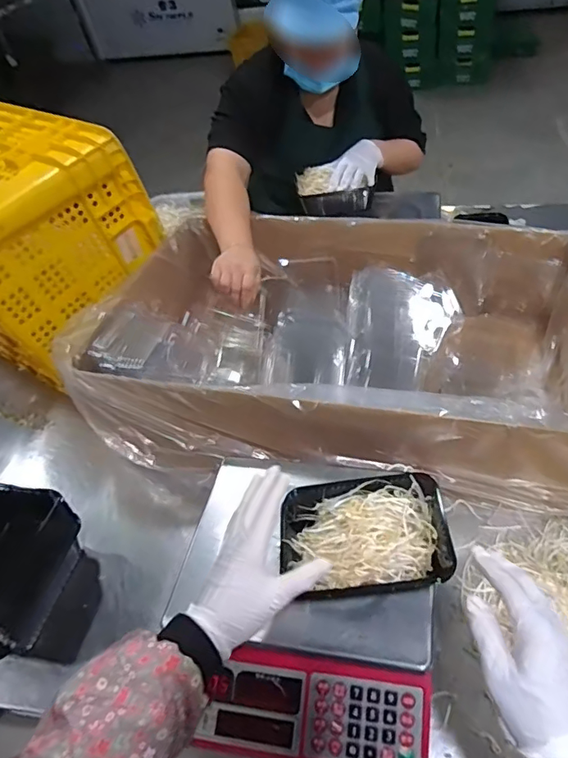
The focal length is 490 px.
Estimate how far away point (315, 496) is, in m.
0.520
